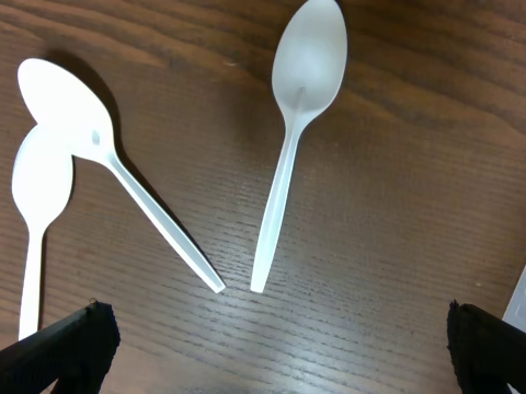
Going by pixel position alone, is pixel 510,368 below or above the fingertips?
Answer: Pixel 510,368 appears below the fingertips in the picture.
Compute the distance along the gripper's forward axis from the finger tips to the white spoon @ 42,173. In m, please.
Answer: Approximately 0.128 metres.
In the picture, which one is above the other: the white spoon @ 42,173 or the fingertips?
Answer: In the picture, the white spoon @ 42,173 is above the fingertips.
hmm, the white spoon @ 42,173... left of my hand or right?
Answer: Should be left.
